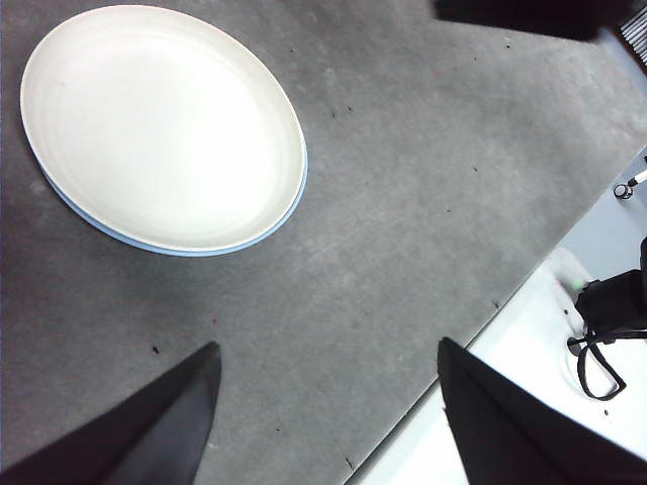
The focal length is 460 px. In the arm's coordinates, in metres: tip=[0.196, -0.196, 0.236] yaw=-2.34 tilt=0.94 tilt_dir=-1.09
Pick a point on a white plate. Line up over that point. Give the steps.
White plate: pixel (163, 130)
Where the gripper would land: (199, 442)
Error right in the picture: about -0.062 m
Error up in the picture: about 0.222 m
Picture right, in the arm's axes = (cos(yaw), sin(yaw)) = (cos(-2.34), sin(-2.34)) = (-0.696, -0.718)
Picture up, in the arm's axes = (-sin(yaw), cos(yaw)) = (0.718, -0.696)
Move = error right * picture right + error up * picture up = -0.062 * (-0.696, -0.718) + 0.222 * (0.718, -0.696) = (0.203, -0.110) m
Target = tip + move = (0.196, -0.196) + (0.203, -0.110) = (0.399, -0.306) m
Distance to move = sqrt(0.203^2 + (-0.110)^2) = 0.231 m
Lined up before moving (within 0.02 m)? 0.231 >= 0.02, so no
